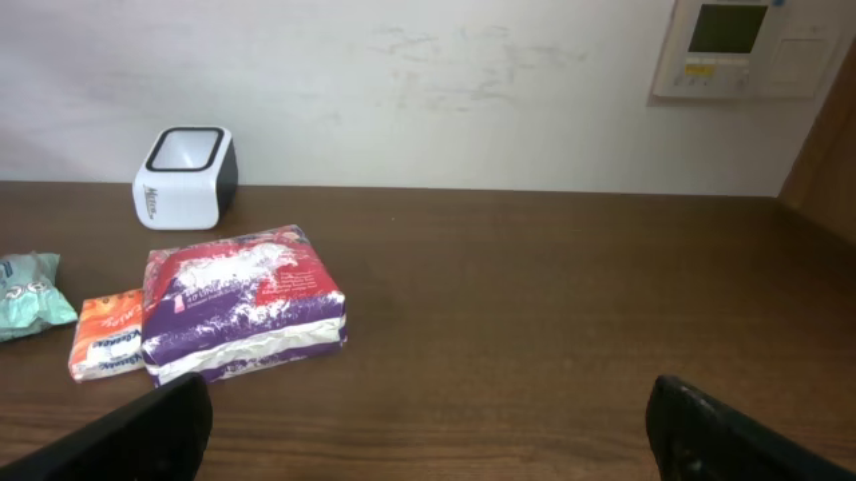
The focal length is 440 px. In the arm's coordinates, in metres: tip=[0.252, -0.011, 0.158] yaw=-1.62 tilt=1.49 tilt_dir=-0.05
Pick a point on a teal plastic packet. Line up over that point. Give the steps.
Teal plastic packet: pixel (36, 309)
Spot straight below the gripper: below the image
Gap right in the image ≈ -0.275 m
Gap up in the image ≈ 0.176 m
Image right, in the arm's axes = (cos(yaw), sin(yaw)) = (cos(-1.62), sin(-1.62)) = (-0.049, -0.999)
Image up, in the arm's axes = (-sin(yaw), cos(yaw)) = (0.999, -0.049)
Move = gap right × image right + gap up × image up = -0.275 × (-0.049, -0.999) + 0.176 × (0.999, -0.049) = (0.189, 0.266) m
Target = tip + move = (0.252, -0.011) + (0.189, 0.266) = (0.441, 0.255) m
Distance to move = √(0.189² + 0.266²) = 0.326 m
Lined up already (within 0.02 m)? 0.326 ≥ 0.02, so no
